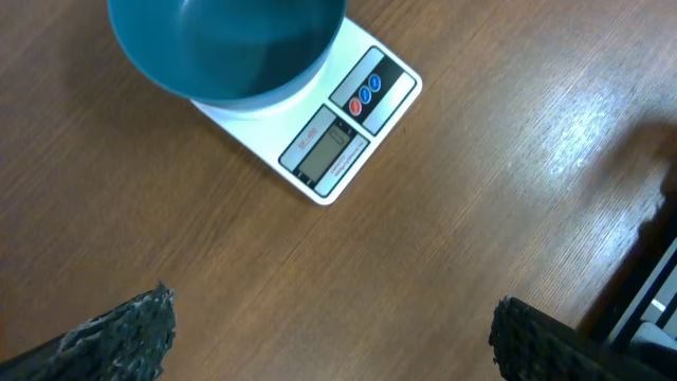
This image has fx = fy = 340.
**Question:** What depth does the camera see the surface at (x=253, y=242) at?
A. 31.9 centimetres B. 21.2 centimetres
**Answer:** A

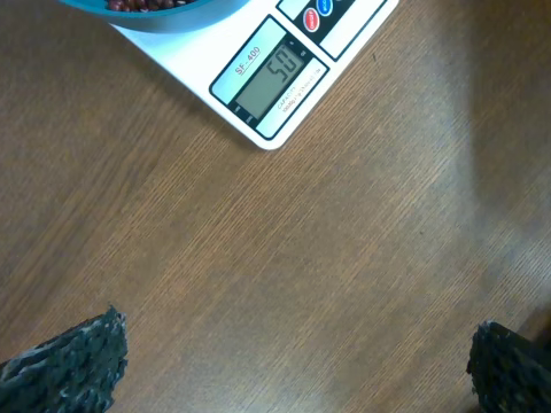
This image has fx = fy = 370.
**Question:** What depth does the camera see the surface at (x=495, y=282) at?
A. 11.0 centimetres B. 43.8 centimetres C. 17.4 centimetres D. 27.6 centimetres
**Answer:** D

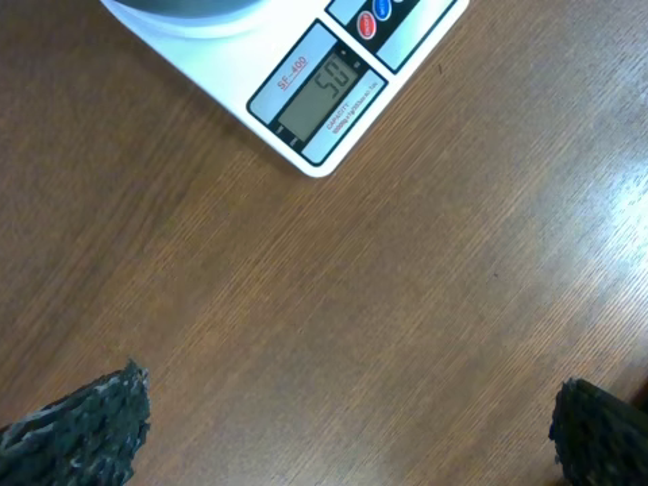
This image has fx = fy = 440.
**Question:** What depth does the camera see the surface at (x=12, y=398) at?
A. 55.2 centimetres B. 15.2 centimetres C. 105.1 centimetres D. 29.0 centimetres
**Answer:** D

